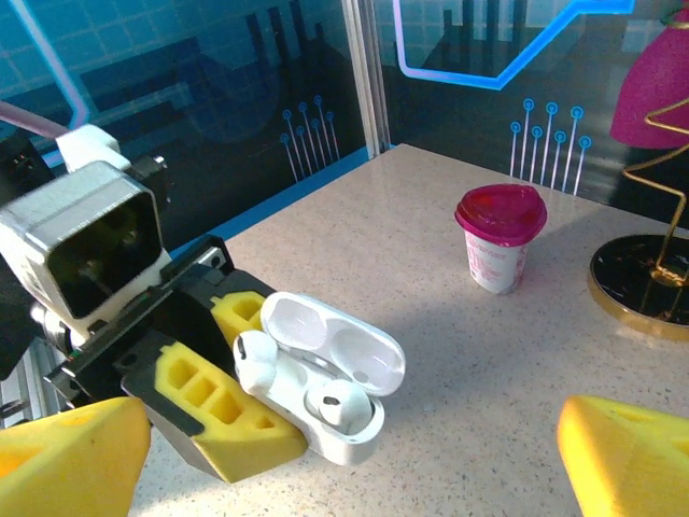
Which way would a fan aimed from the earbud at (254,349) at the pink-lidded cup push the air, left or right as seen by the camera?
a) left
b) right
b
Would a small pan to the left move the pink-lidded cup closer to the edge of the picture?
a) no
b) yes
b
Would the pink-lidded cup take up less of the picture if it were relocated to the earbud at (254,349)'s position?
a) yes
b) no
b
Moving straight from the camera at a steady speed, which of the earbud at (254,349) or the pink-lidded cup would be reached later?
a) the pink-lidded cup
b) the earbud
a
If one were laid flat on top of the other, which could end up completely hidden from above, the earbud at (254,349) or the pink-lidded cup?
a) the earbud
b) the pink-lidded cup
a
